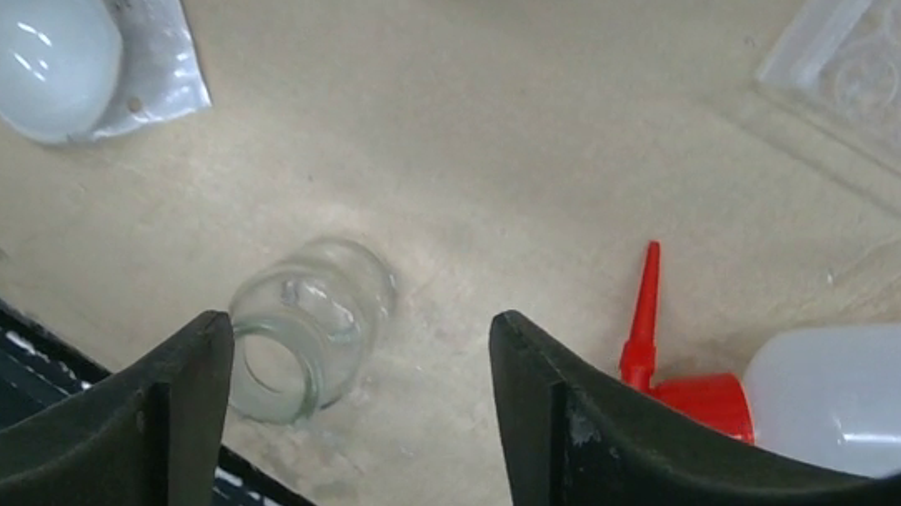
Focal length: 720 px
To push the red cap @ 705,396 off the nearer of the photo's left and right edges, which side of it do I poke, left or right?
left
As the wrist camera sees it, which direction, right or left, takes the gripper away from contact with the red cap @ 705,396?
left
